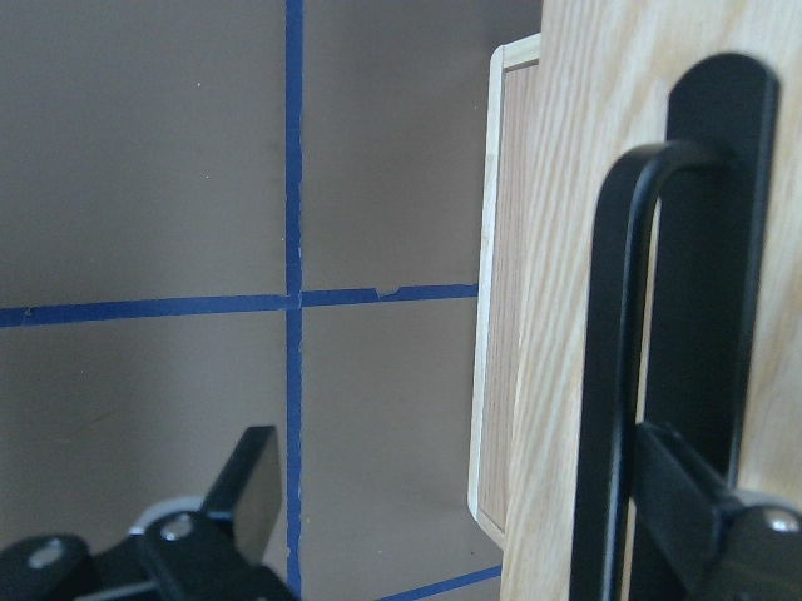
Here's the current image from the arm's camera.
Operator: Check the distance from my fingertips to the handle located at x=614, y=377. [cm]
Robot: ~4.7cm
